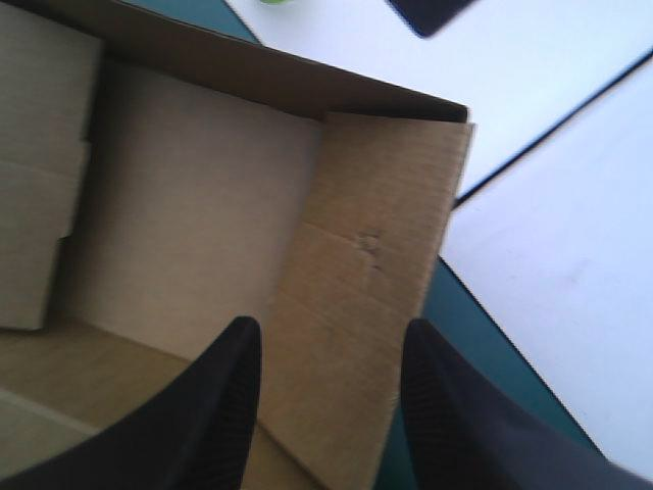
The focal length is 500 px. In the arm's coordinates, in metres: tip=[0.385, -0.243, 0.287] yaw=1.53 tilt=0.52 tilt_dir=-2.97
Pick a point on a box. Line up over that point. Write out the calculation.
Box: at (287, 201)
Going straight down, the gripper lands at: (364, 316)
Offset right in the picture ≈ -0.053 m
Offset up in the picture ≈ 0.077 m
Picture right, in the arm's axes = (cos(yaw), sin(yaw)) = (cos(1.53), sin(1.53)) = (0.041, 0.999)
Picture up, in the arm's axes = (-sin(yaw), cos(yaw)) = (-0.999, 0.041)
Move = offset right * picture right + offset up * picture up = -0.053 * (0.041, 0.999) + 0.077 * (-0.999, 0.041) = (-0.079, -0.050) m
Goal = tip + move = (0.385, -0.243) + (-0.079, -0.050) = (0.306, -0.293) m
Distance to move = sqrt((-0.079)^2 + (-0.050)^2) = 0.093 m
Lined up before the move (within 0.02 m)? 0.093 >= 0.02, so no
